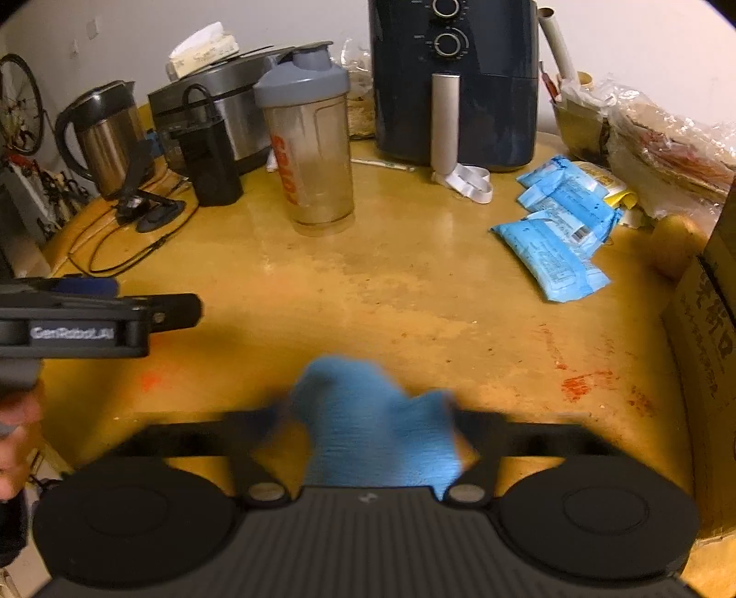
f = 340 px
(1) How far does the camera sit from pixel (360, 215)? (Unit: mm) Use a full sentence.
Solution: Along the camera's viewing axis, pixel (360, 215) is 395 millimetres out.
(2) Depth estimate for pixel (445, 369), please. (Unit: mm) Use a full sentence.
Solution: The camera sees pixel (445, 369) at a depth of 240 millimetres.
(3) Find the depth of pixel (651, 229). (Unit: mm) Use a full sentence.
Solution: The camera is separated from pixel (651, 229) by 343 millimetres.
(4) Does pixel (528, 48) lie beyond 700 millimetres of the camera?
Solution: no
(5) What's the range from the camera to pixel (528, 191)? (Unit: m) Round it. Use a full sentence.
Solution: Pixel (528, 191) is at a depth of 0.38 metres.
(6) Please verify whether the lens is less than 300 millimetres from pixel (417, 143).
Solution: no
